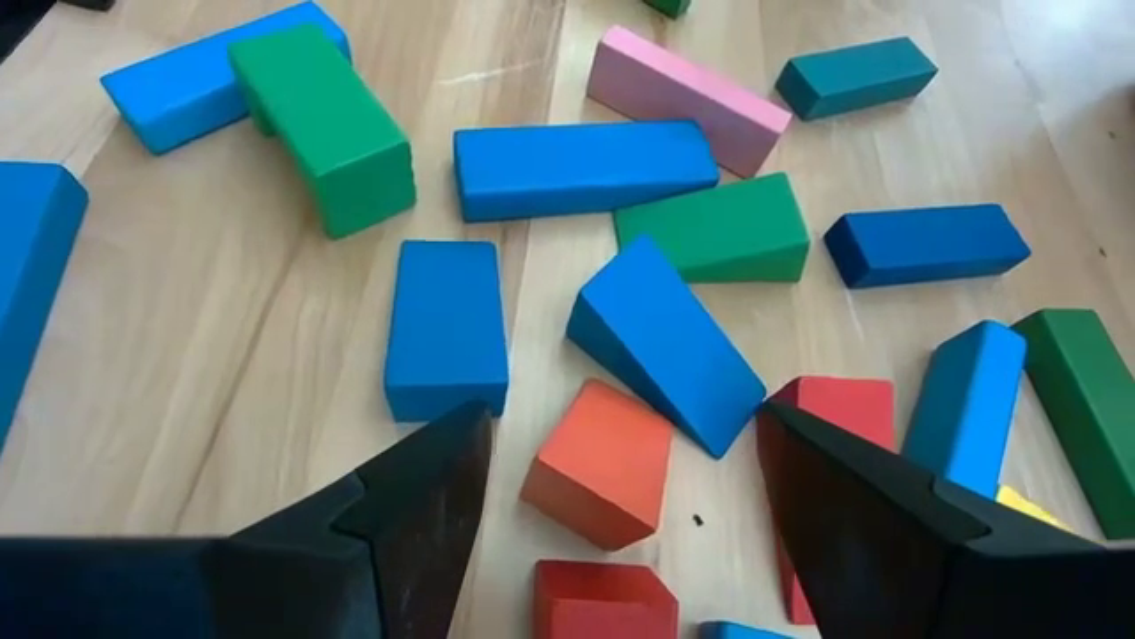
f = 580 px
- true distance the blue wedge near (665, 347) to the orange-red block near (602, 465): 4.8 cm
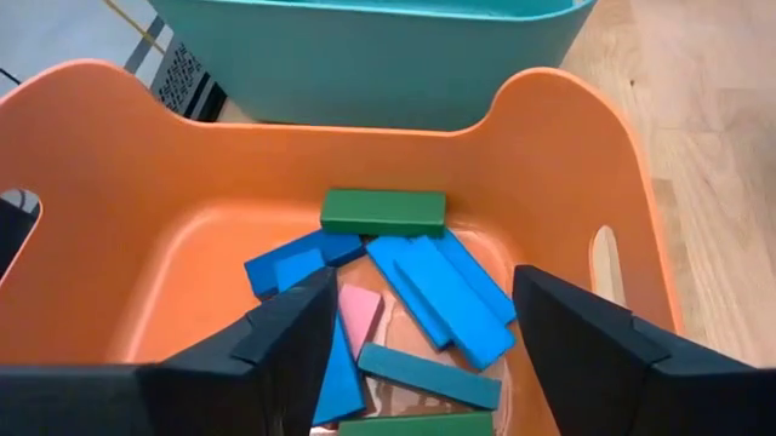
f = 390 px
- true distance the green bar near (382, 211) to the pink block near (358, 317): 6.6 cm
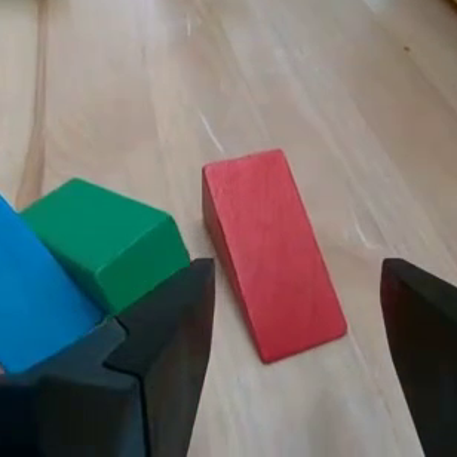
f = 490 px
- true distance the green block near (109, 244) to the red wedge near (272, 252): 5.0 cm
